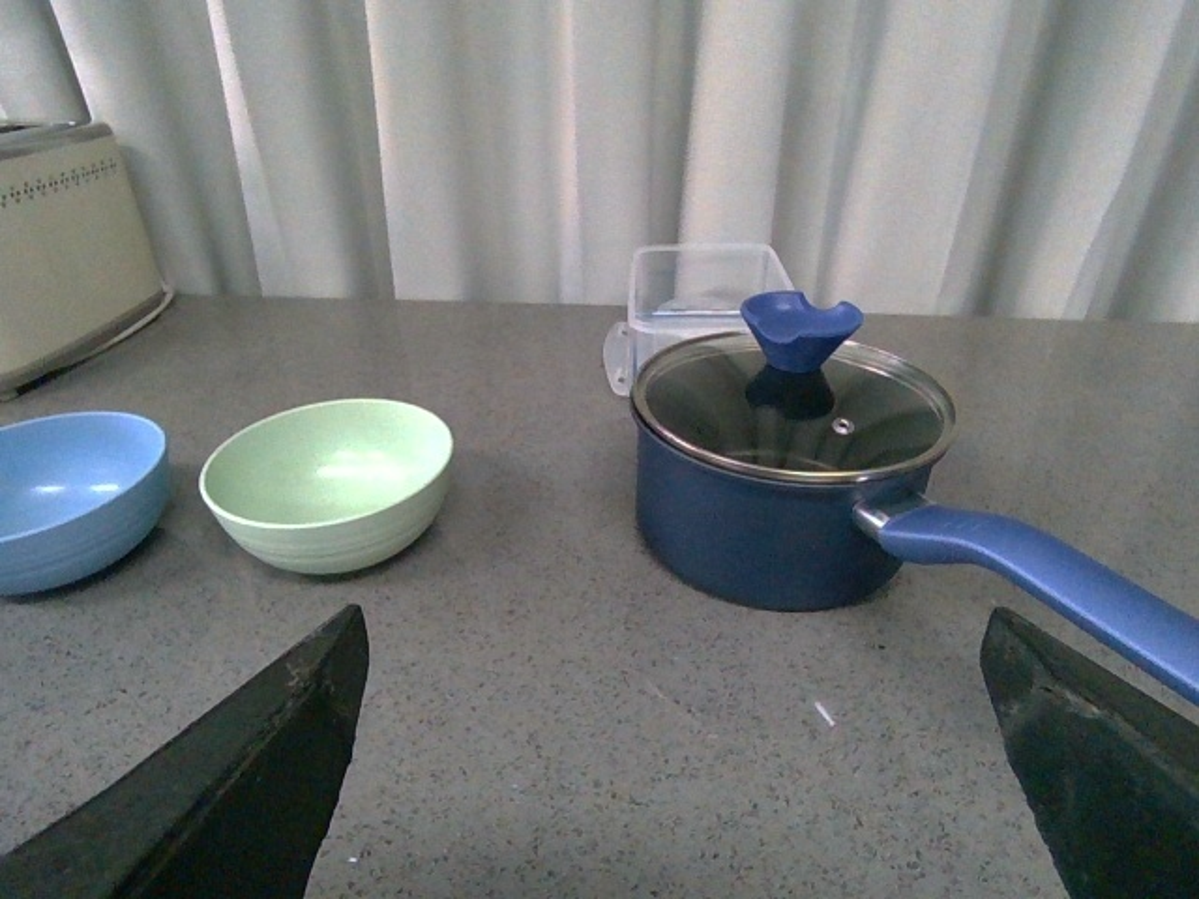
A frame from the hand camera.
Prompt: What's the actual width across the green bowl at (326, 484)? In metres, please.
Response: 0.126 metres

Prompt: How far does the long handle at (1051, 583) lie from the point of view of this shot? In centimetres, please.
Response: 25.8 centimetres

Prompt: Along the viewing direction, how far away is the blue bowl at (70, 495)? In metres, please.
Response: 0.449 metres

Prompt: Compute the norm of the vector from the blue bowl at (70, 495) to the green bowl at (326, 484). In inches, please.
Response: 6.1 inches

